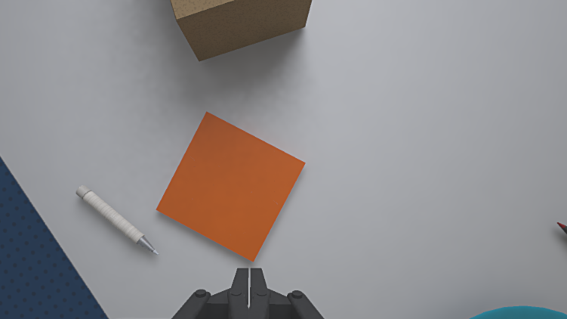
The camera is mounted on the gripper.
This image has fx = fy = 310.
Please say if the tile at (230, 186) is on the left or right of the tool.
left

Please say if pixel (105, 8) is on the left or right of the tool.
left

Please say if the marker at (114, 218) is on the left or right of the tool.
left

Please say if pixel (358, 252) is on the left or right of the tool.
right

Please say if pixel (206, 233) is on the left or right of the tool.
left

